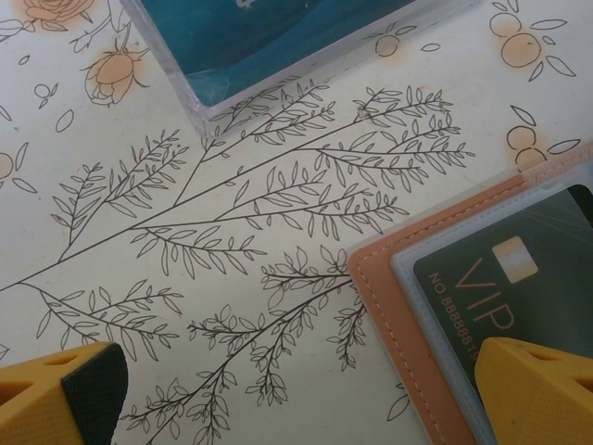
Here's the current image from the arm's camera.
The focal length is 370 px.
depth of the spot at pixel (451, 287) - 10 centimetres
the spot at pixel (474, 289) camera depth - 10 centimetres
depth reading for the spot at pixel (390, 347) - 10 centimetres
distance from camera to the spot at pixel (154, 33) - 9 centimetres
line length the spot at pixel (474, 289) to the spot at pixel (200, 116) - 9 centimetres
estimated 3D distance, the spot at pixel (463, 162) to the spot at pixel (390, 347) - 6 centimetres
